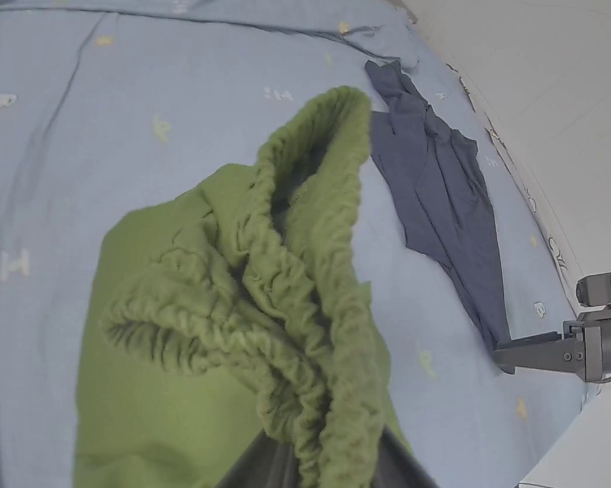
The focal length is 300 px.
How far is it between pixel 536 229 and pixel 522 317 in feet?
1.066

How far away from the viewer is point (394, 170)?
49.5cm

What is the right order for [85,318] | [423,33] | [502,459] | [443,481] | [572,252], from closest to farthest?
[85,318]
[443,481]
[502,459]
[572,252]
[423,33]

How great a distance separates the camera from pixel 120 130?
331 mm

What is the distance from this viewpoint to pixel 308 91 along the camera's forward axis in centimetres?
51.4

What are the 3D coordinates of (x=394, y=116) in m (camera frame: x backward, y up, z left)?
(-0.564, 0.255, -0.175)

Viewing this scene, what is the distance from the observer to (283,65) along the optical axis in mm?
527

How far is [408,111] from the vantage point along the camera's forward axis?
0.582 meters

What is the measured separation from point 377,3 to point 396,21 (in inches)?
3.29

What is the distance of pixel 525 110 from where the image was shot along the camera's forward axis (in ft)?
2.395

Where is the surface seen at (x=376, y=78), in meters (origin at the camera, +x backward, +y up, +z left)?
(-0.629, 0.378, -0.157)

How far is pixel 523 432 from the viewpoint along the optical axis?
1.162 feet

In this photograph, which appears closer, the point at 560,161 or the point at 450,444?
the point at 450,444

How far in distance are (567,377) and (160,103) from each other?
86.9 cm

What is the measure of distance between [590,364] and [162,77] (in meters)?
0.602

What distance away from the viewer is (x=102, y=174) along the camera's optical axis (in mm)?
298

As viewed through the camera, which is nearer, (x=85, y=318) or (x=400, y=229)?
(x=85, y=318)

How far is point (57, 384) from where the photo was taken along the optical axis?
7.74 inches

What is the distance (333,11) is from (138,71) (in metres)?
0.512

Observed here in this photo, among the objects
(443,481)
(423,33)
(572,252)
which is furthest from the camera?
(423,33)

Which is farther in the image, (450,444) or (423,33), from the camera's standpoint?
(423,33)

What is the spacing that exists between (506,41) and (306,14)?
0.664 meters

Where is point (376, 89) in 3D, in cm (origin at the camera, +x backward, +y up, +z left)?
(-62.3, 34.6, -15.3)
